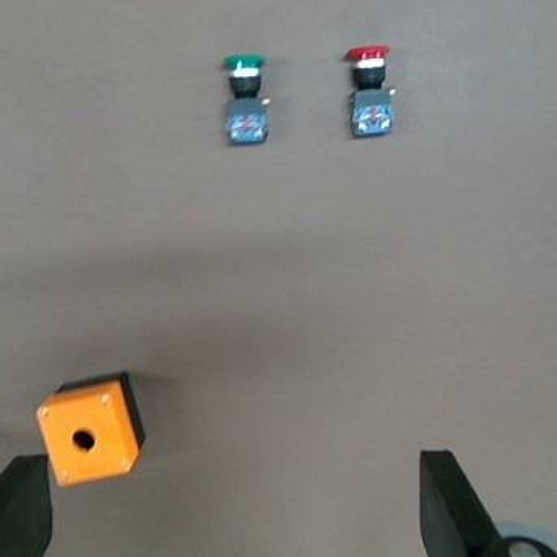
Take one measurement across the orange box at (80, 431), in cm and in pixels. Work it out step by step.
Real span ≈ 8.8 cm
Opposite edges: (45, 439), (139, 419)
Apparent span = √((139 - 45)² + (439 - 419)²) = 96 px
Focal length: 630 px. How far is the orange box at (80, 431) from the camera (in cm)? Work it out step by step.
Depth = focal length · real span / apparent span = 630 · 8.8 / 96 = 57.8 cm
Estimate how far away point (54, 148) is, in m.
0.609
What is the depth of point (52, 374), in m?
0.643
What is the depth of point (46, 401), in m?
0.594
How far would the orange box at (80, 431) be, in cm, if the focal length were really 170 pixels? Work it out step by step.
Depth = focal length · real span / apparent span = 170 · 8.8 / 96 = 15.6 cm
